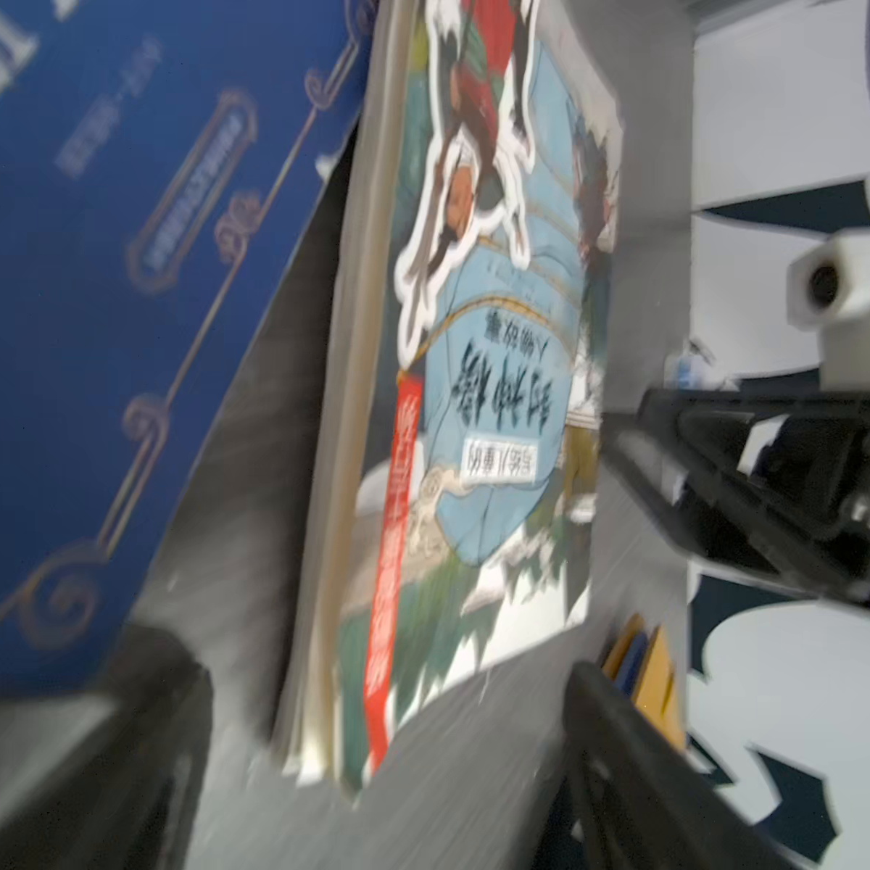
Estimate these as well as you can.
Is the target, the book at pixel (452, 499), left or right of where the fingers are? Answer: Easy: right.
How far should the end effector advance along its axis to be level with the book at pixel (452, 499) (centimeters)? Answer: I'd say 5.8 cm.
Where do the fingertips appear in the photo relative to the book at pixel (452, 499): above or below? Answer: The fingertips appear below the book at pixel (452, 499) in the photo.
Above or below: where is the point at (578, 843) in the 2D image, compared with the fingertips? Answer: The point at (578, 843) appears below the fingertips in the 2D image.
